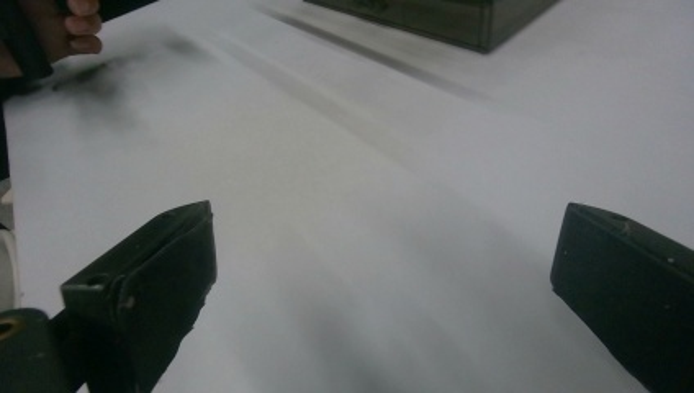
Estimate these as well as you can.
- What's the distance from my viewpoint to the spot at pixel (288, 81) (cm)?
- The camera's distance to the spot at pixel (288, 81) comes out to 28.5 centimeters.
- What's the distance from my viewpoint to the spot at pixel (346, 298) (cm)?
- The camera's distance to the spot at pixel (346, 298) comes out to 15.5 centimeters.
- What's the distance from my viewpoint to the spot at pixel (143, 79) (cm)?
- The camera's distance to the spot at pixel (143, 79) comes out to 33.9 centimeters.
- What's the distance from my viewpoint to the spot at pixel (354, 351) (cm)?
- The camera's distance to the spot at pixel (354, 351) comes out to 14.0 centimeters.
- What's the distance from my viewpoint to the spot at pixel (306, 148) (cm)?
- The camera's distance to the spot at pixel (306, 148) comes out to 22.6 centimeters.
